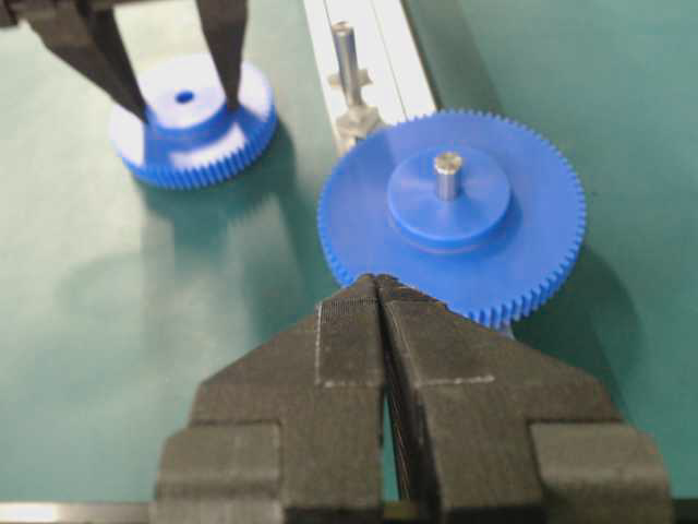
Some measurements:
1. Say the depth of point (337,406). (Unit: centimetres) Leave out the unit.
9.3
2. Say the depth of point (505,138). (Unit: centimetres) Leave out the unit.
34.5
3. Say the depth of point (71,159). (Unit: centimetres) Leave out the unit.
44.8
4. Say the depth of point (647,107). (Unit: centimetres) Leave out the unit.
41.1
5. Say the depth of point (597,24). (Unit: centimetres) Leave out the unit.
45.5
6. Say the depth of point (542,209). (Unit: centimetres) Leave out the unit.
31.8
